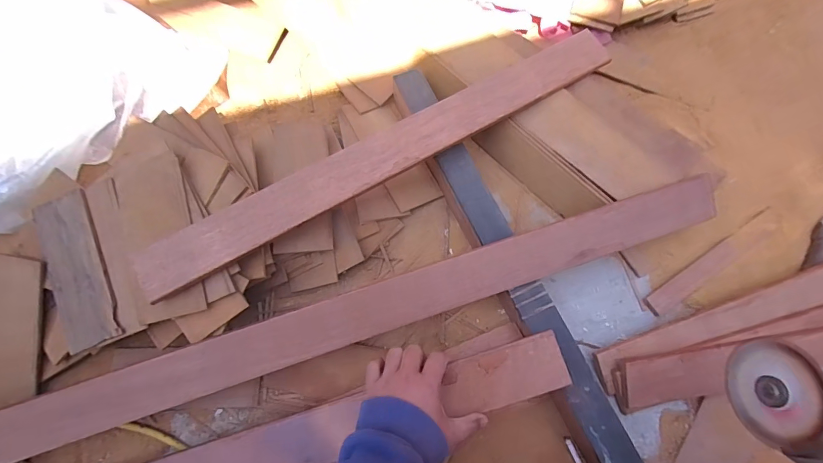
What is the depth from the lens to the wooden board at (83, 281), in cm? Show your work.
Edges: (56, 199), (96, 345)
Actual size across the line of sight ≈ 19.1 cm
Apparent size = √((96 − 56)² + (345 − 199)²) = 151 px
Focal length ≈ 400 px
Distance from the camera = focal length × actual size ÷ apparent size = 400 × 19.1 ÷ 151 = 50.6 cm
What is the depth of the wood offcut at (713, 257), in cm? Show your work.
Edges: (650, 310), (778, 215)
Actual size across the line of sight ≈ 24.0 cm
Apparent size = √((778 − 650)² + (310 − 215)²) = 159 px
Distance from the camera = focal length × actual size ÷ apparent size = 400 × 24.0 ÷ 159 = 60.4 cm
